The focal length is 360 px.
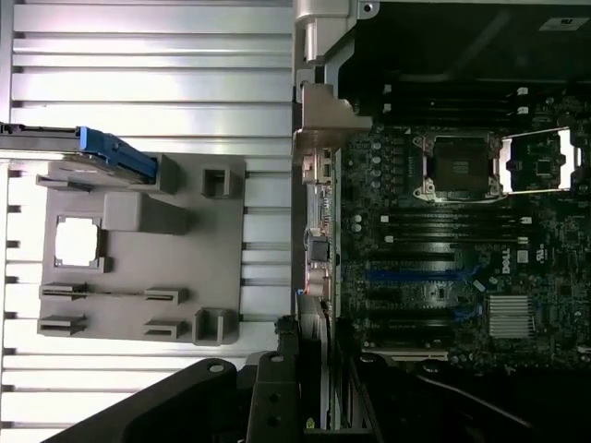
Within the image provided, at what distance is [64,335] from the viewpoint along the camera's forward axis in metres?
0.377

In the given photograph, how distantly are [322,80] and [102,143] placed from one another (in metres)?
0.162

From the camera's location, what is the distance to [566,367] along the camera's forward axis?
381 mm

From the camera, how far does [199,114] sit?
0.411 meters

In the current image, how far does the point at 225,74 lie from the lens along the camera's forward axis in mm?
411

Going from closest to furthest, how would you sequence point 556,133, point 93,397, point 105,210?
1. point 105,210
2. point 556,133
3. point 93,397

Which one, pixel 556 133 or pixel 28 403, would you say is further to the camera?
pixel 28 403

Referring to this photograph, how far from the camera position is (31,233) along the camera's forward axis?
40.8 centimetres

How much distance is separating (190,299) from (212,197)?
4.54 inches

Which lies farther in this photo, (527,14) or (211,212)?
(211,212)

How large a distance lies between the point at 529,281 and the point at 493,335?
0.071 meters

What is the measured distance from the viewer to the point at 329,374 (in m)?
0.132

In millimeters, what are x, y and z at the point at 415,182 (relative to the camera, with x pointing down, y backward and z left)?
(-47, -387, -128)

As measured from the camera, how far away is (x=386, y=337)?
0.382 meters

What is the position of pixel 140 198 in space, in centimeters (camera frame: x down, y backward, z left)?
(-2.0, -26.2, 11.1)

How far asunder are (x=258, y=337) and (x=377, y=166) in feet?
0.744

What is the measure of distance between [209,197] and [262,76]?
5.99 inches

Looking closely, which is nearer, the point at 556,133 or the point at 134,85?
the point at 556,133

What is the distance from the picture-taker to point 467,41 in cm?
31.3

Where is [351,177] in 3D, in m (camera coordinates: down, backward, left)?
(-0.051, -0.388, -0.060)

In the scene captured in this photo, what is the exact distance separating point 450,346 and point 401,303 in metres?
0.069

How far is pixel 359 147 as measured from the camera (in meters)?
0.389

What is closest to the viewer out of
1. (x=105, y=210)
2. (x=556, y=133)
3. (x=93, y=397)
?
(x=105, y=210)
